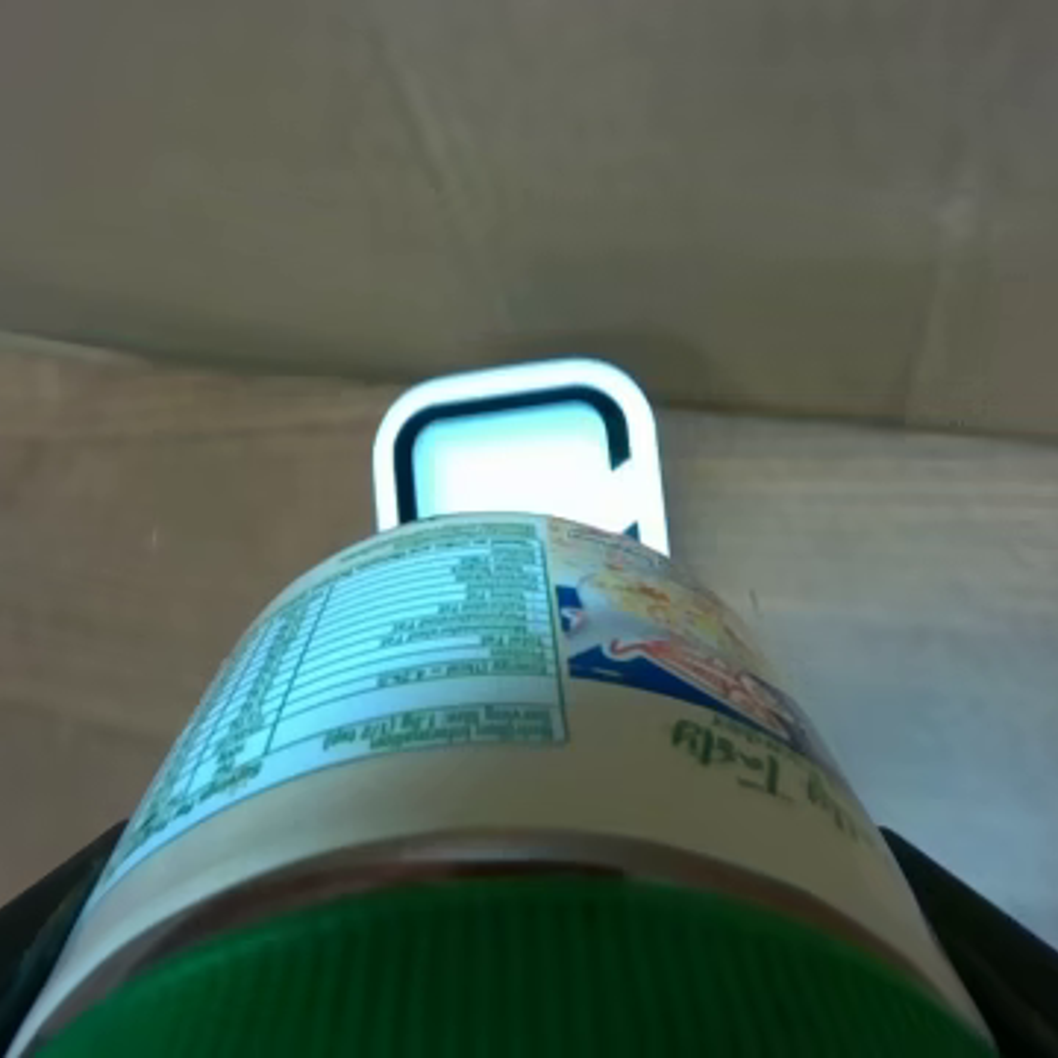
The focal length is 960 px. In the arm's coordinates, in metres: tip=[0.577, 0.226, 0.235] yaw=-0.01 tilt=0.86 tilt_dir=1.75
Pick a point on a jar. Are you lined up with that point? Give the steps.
Jar: at (471, 706)
Spot straight below the gripper: (518, 874)
Gap right in the picture ~ 0.003 m
Gap up in the picture ~ 0.011 m
Picture right, in the arm's axes = (cos(yaw), sin(yaw)) = (cos(-0.01), sin(-0.01)) = (1.000, -0.010)
Picture up, in the arm's axes = (-sin(yaw), cos(yaw)) = (0.010, 1.000)
Move = gap right * picture right + gap up * picture up = 0.003 * (1.000, -0.010) + 0.011 * (0.010, 1.000) = (0.003, 0.011) m
Target = tip + move = (0.577, 0.226) + (0.003, 0.011) = (0.580, 0.237) m
Length of the move = sqrt(0.003**2 + 0.011**2) = 0.011 m
Lined up (within 0.02 m)? 0.011 < 0.02, so yes
